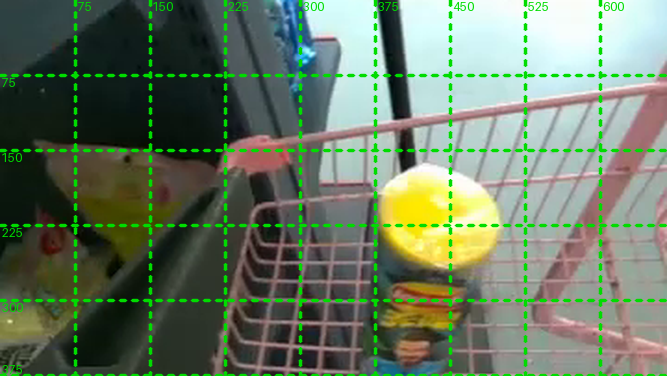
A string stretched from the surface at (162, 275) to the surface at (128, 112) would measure 17 inches.
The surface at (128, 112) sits 20 inches from the camera.
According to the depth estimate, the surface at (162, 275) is 4 inches from the camera.
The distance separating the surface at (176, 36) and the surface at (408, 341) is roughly 10 inches.
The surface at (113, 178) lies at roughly 20 inches from the camera.
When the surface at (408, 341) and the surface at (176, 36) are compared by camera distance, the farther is the surface at (176, 36).
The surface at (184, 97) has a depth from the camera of 19 inches.
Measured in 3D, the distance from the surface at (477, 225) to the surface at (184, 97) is 11 inches.
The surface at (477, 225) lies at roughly 12 inches from the camera.
